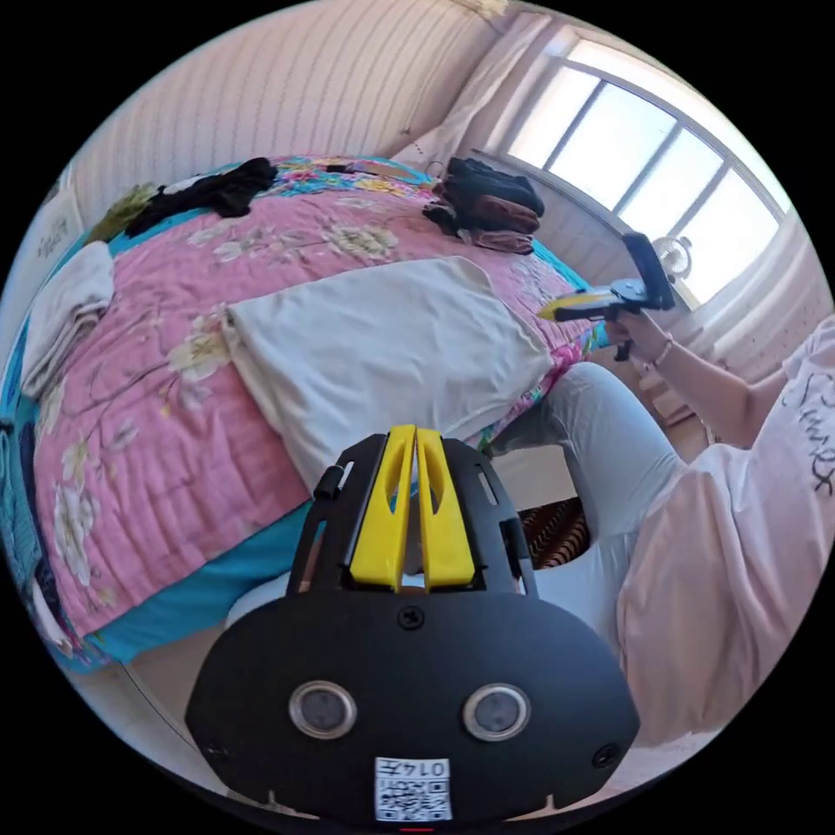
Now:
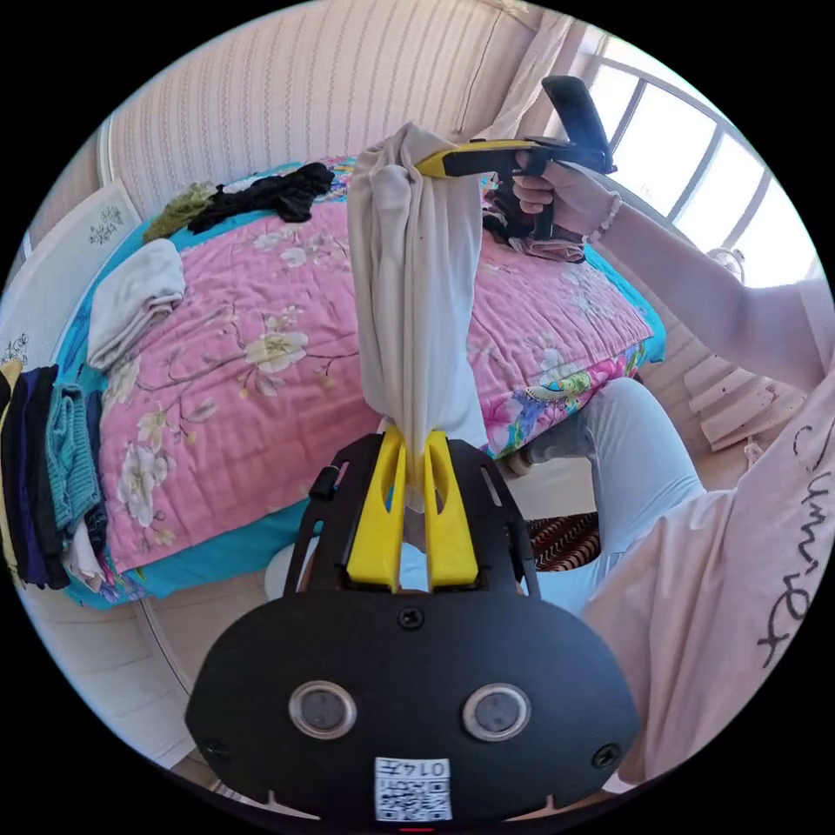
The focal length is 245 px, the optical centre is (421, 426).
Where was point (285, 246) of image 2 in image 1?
[220, 241]
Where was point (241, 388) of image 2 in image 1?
[162, 403]
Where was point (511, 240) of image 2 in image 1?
[459, 232]
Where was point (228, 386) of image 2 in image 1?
[148, 403]
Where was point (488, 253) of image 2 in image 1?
[438, 245]
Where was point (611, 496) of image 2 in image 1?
[595, 479]
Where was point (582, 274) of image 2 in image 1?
[530, 264]
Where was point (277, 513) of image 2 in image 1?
[219, 559]
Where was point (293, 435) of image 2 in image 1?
[223, 457]
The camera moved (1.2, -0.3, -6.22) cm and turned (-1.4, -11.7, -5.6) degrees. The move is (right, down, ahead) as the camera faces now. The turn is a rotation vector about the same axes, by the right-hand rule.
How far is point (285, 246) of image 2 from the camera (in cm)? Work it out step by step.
Same point in image 1: (220, 241)
Lens distortion: too large to triangulate
Estimated depth ≈ 48.5 cm
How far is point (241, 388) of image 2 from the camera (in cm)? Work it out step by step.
Same point in image 1: (162, 403)
Lens distortion: too large to triangulate
Estimated depth ≈ 32.0 cm
